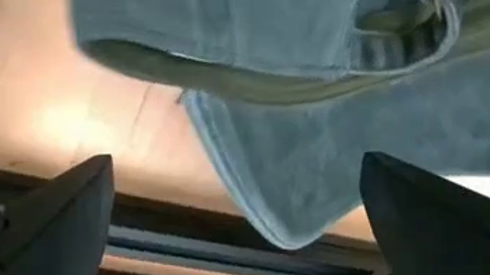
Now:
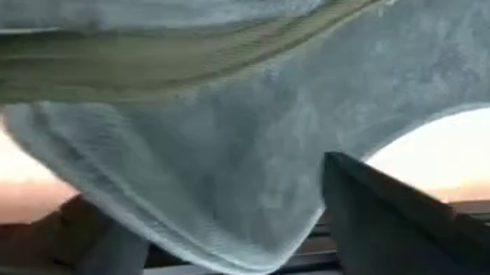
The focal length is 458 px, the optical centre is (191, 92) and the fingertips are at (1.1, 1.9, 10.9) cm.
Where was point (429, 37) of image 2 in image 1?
[421, 113]
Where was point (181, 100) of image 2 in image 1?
[257, 112]
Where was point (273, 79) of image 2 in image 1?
[308, 117]
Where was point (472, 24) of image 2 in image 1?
[451, 110]
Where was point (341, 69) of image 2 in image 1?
[356, 122]
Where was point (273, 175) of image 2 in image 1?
[300, 180]
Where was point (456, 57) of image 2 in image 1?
[441, 131]
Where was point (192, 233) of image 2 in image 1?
[250, 193]
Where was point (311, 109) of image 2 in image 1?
[332, 143]
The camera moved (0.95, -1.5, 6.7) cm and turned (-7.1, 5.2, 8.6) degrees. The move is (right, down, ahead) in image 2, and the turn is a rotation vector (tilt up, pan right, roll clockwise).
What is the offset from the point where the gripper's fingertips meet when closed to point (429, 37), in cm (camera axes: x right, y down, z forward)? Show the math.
In image 1: (421, 113)
Lens distortion: small
Without the rotation = (421, 113) rotated by (7.1, -5.2, -8.6) degrees = (369, 26)
Parallax in x = 369 - 429 = -60 px
Pixels from centre = 369 - 191 = 178 px
Depth = (focal length · move right - pixels from centre · move ahead) / parallax = (458 · 0.95 - 178 · 6.7) / (-60) = (435.1 - 1192.6) / (-60) = -757.5 / (-60) = 12.6 cm
Right of the camera = (x - centre x) · depth / focal length = (429 - 191) · 12.6 / 458 = 6.5 cm
Down from the camera = (y - centre y) · depth / focal length = (37 - 92) · 12.6 / 458 = -1.5 cm
From the fingertips = (right, down, depth) - fingertips = (6.5, -1.5, 12.6) - (1.1, 1.9, 10.9) = (5.4, -3.4, 1.7) cm
If I closed now, would that point be between the fingertips? no
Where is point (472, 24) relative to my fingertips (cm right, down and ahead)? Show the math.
In image 1: (451, 110)
Lens distortion: small
Without the rotation = (451, 110) rotated by (7.1, -5.2, -8.6) degrees = (396, 19)
Parallax in x = 396 - 472 = -76 px
Pixels from centre = 396 - 191 = 205 px
Depth = (focal length · move right - pixels from centre · move ahead) / parallax = (458 · 0.95 - 205 · 6.7) / (-76) = (435.1 - 1373.5) / (-76) = -938.4 / (-76) = 12.3 cm
Right of the camera = (x - centre x) · depth / focal length = (472 - 191) · 12.3 / 458 = 7.5 cm
Down from the camera = (y - centre y) · depth / focal length = (24 - 92) · 12.3 / 458 = -1.8 cm
From the fingertips = (right, down, depth) - fingertips = (7.5, -1.8, 12.3) - (1.1, 1.9, 10.9) = (6.4, -3.7, 1.4) cm
If I closed now, would that point be between the fingertips? no
